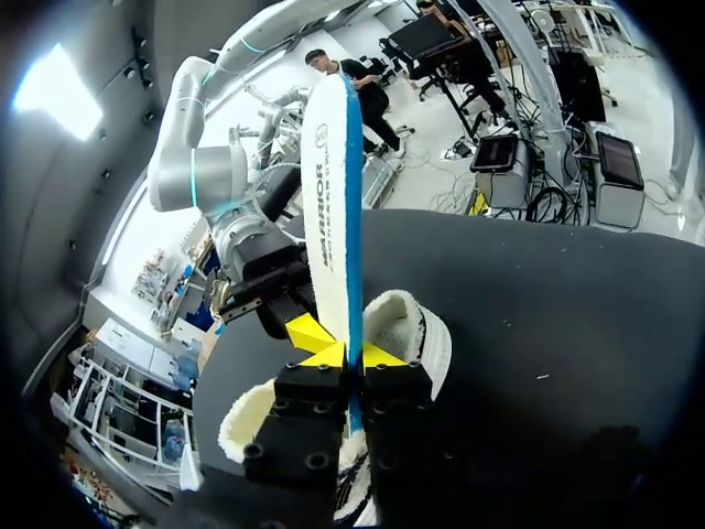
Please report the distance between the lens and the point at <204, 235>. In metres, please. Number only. 3.622
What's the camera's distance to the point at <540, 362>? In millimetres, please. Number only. 110
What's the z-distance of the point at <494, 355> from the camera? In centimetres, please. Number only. 13.9
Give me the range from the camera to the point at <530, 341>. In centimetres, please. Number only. 12.4
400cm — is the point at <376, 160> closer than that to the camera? Yes.
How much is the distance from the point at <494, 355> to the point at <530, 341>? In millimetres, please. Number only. 30
